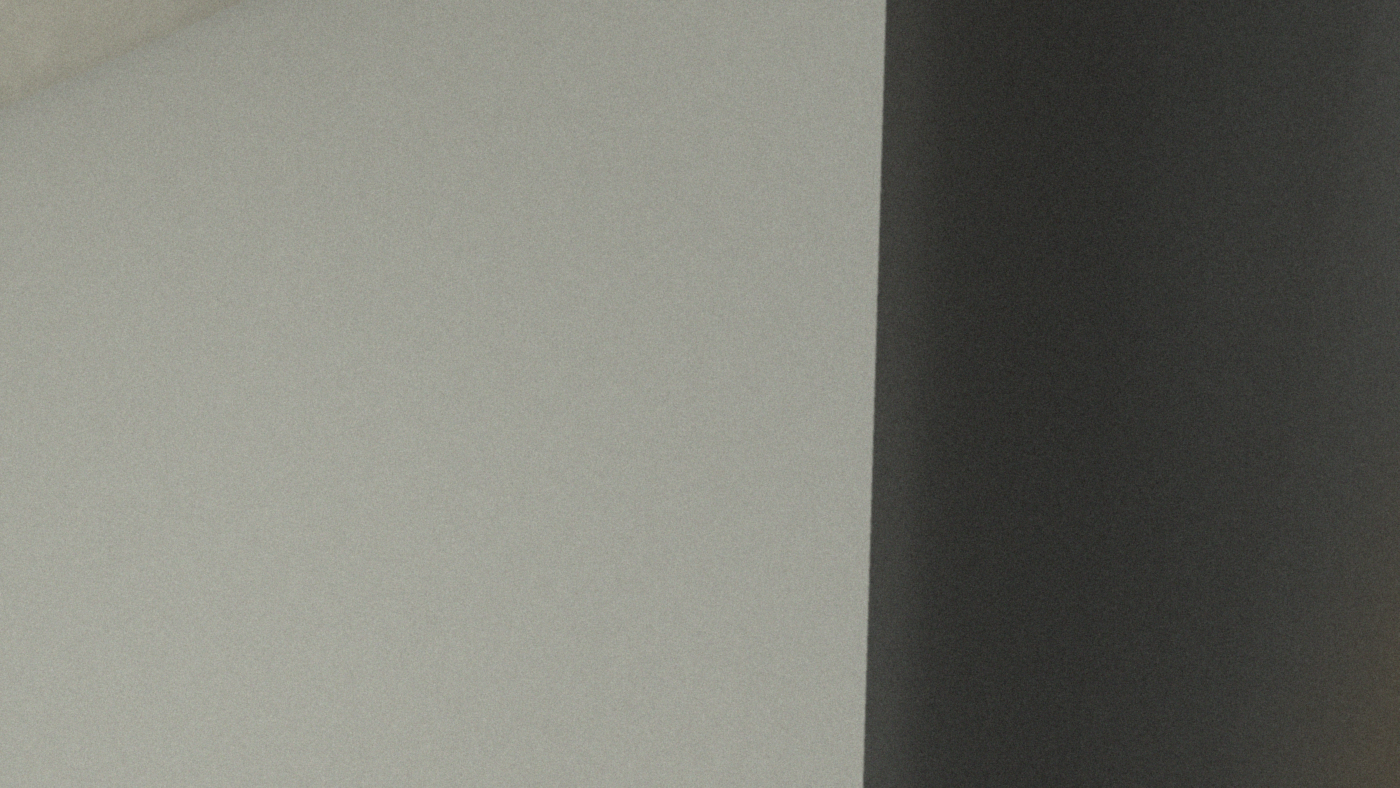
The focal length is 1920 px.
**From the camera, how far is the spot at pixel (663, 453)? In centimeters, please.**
219

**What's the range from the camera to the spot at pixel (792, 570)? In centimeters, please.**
203

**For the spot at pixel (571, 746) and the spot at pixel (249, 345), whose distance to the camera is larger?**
spot at pixel (249, 345)

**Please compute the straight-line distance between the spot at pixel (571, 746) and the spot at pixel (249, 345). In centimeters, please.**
79

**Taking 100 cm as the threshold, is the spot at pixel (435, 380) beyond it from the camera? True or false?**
true

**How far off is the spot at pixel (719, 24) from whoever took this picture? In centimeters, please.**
310

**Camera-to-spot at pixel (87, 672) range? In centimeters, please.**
189

